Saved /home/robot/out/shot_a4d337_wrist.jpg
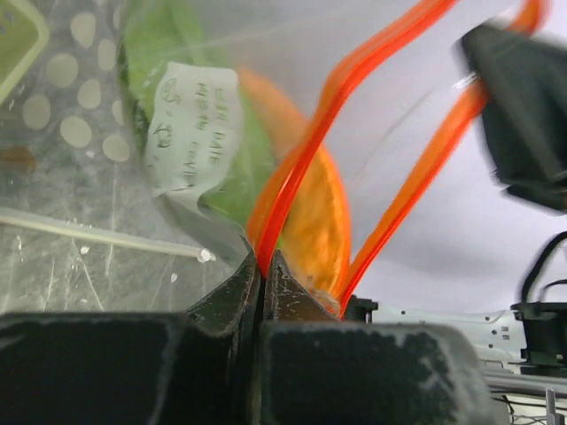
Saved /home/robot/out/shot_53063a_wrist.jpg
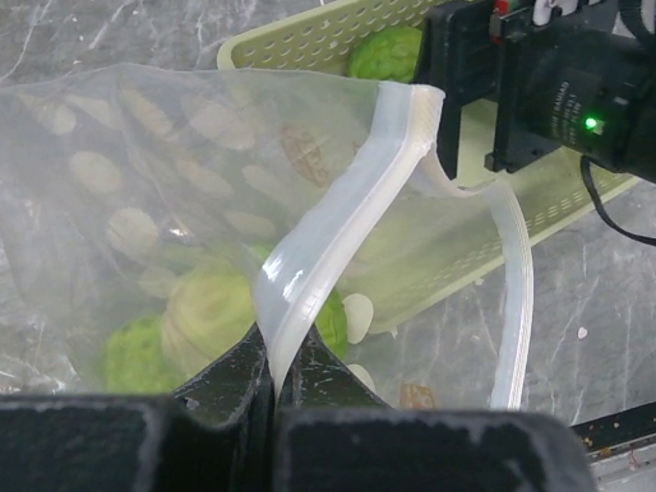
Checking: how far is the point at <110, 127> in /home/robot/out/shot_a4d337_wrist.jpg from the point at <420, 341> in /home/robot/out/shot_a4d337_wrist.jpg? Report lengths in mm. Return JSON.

{"estimate_mm": 395}

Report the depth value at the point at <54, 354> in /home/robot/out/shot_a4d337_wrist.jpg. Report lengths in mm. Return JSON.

{"estimate_mm": 31}

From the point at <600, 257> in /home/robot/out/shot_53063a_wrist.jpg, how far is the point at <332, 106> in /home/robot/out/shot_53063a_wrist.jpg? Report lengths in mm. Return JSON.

{"estimate_mm": 276}

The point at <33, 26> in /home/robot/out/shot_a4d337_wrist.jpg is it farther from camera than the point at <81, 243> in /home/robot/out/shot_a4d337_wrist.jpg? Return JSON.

{"estimate": false}

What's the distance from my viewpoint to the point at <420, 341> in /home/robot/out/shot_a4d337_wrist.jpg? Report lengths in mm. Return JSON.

{"estimate_mm": 32}

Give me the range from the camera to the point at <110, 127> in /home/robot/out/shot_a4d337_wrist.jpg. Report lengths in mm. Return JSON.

{"estimate_mm": 361}

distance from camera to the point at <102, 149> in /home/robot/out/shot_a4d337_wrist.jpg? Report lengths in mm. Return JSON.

{"estimate_mm": 350}

